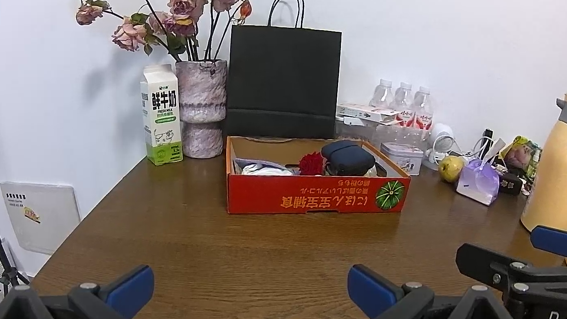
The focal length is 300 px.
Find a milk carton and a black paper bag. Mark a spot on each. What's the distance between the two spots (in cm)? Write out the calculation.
Milk carton: at (161, 83), depth ≈ 62.2 cm
Black paper bag: at (283, 77), depth ≈ 65.0 cm
Gap in the image plane ≈ 27.2 cm
Depth gap = 65.0 - 62.2 = 2.8 cm
Total distance = √(gap in the image plane² + depth gap²) = √(27.2² + 2.8²) = 27.3 cm
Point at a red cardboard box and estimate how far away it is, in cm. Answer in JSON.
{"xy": [249, 193], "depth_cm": 48.1}
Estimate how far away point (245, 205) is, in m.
0.49
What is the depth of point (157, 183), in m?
0.60
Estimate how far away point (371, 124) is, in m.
0.67
